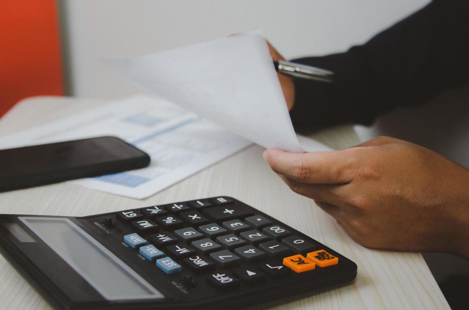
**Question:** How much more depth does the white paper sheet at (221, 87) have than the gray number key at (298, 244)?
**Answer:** by 10.6 centimeters

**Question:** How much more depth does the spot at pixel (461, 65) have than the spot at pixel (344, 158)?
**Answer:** by 30.9 centimeters

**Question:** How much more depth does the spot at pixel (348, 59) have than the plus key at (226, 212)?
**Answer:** by 28.8 centimeters

